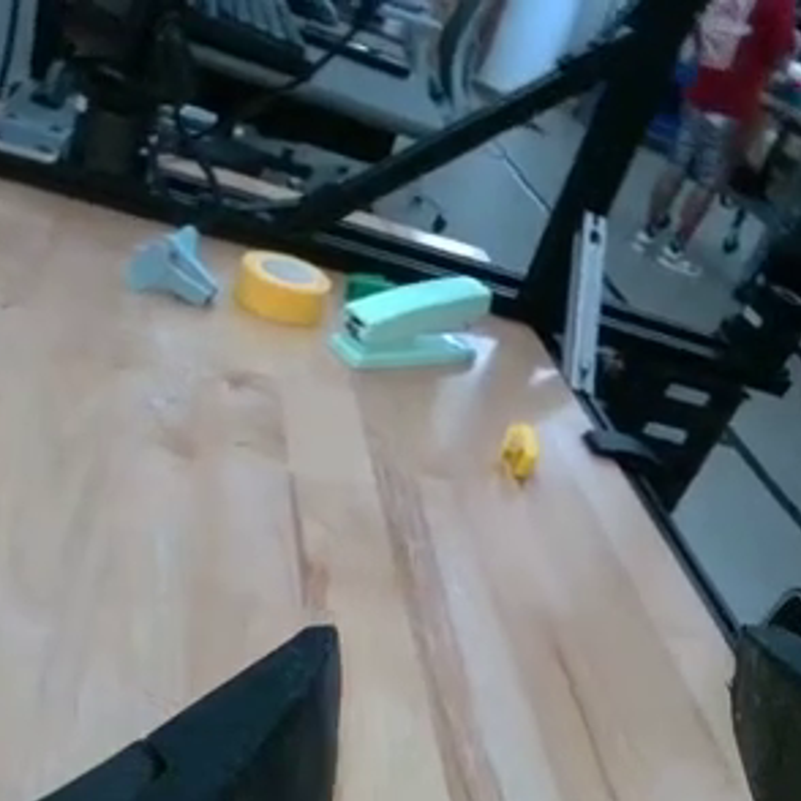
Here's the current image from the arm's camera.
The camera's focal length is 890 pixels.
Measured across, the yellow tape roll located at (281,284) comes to 6 cm.
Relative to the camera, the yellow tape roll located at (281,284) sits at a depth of 58 cm.
